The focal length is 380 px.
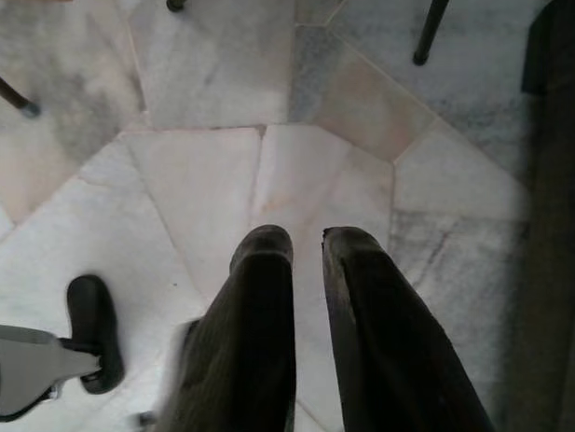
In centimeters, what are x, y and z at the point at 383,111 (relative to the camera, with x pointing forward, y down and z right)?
(66.4, -18.4, 16.8)

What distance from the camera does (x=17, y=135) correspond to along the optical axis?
0.636 meters

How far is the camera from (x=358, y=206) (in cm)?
66.5

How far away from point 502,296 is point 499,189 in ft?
0.630

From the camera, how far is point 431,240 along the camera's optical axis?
67.3cm

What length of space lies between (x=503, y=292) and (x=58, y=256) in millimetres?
783

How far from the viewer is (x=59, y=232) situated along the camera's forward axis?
0.640 m

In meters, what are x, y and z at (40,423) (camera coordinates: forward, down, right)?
(0.646, 0.350, -0.418)

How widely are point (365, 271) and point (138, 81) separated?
677mm

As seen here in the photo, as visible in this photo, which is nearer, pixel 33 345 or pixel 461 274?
pixel 33 345

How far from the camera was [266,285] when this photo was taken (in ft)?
0.240

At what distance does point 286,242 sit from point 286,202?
566 mm

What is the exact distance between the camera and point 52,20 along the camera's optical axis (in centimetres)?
63.5

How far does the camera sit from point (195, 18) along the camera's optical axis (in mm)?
646

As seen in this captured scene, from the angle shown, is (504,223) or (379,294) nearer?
(379,294)

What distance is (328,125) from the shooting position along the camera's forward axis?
2.164ft

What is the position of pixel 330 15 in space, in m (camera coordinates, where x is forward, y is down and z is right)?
(0.657, -0.351, 0.074)

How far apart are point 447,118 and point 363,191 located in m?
0.200

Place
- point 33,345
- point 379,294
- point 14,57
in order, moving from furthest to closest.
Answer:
point 14,57 > point 33,345 > point 379,294

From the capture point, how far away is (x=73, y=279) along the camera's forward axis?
638 millimetres

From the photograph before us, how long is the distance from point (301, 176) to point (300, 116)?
106 mm

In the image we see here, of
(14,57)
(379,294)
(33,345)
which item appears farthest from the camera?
(14,57)

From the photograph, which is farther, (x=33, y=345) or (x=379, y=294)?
(x=33, y=345)
